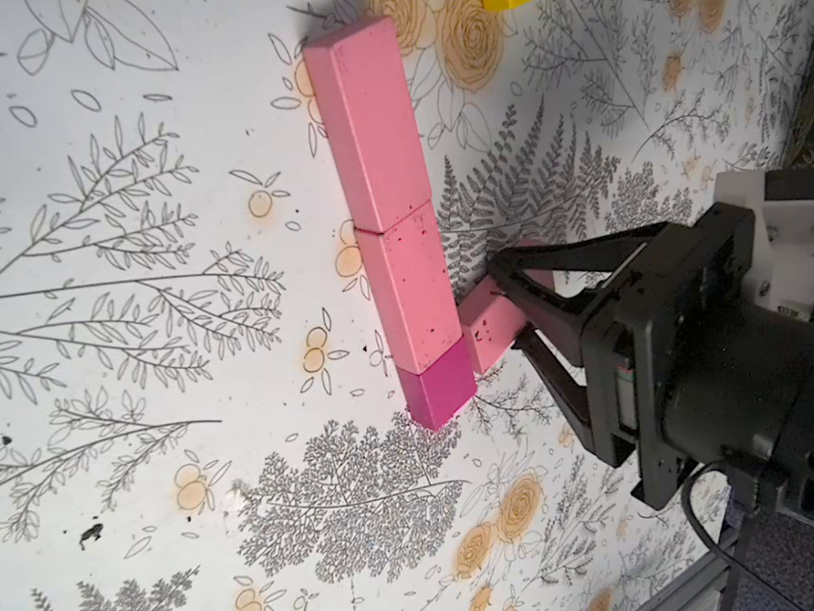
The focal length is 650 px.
Prompt: In top-left-origin pixel coordinates, is the y of the pink brick at column 407, row 273 minus the y of the pink block at column 355, row 64 positive or negative?
Response: positive

Prompt: Which side of the photo, top or bottom, should a crop start from so that the pink brick at column 407, row 273 disappears before the pink block at column 355, row 64?
Response: bottom

